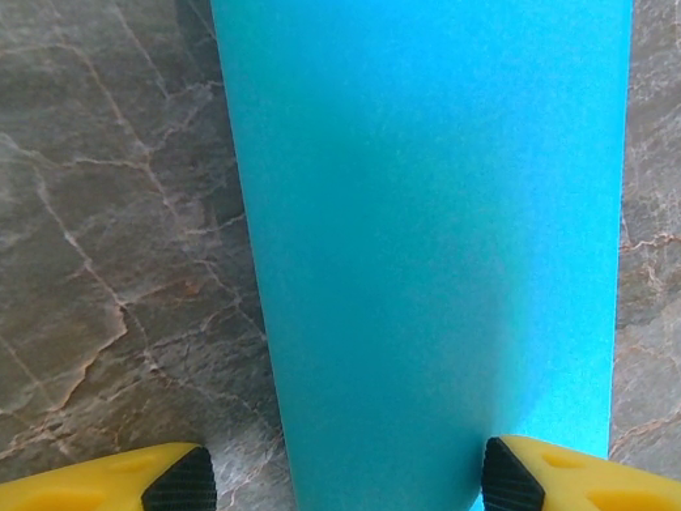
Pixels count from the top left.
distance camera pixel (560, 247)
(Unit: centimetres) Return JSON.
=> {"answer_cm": 10.6}
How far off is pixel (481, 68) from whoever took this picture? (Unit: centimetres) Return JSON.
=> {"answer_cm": 8.8}
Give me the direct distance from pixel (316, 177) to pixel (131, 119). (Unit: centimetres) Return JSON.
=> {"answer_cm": 2.8}
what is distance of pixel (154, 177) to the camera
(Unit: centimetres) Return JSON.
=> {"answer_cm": 7.6}
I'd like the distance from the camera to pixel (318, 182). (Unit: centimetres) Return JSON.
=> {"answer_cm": 8.2}
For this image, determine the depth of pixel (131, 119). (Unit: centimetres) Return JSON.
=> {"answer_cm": 7.3}
